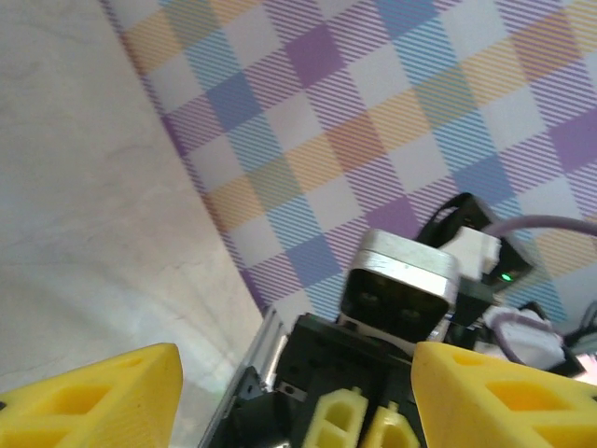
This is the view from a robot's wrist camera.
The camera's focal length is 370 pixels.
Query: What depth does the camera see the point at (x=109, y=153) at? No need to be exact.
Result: 468 millimeters.
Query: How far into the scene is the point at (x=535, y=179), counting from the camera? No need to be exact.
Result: 656 millimeters.
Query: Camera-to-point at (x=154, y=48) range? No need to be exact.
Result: 712 millimeters.
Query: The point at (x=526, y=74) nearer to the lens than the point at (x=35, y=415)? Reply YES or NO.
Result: NO.
